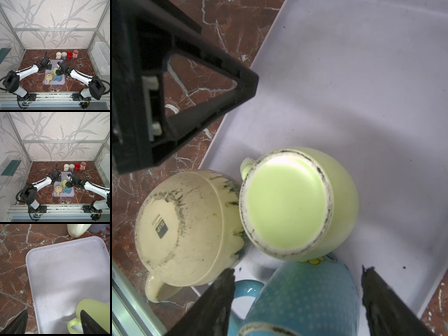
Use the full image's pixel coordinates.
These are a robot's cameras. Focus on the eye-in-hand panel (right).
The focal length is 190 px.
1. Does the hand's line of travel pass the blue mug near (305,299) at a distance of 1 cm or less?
no
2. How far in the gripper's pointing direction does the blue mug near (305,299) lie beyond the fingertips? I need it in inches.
0.3 in from the fingertips.
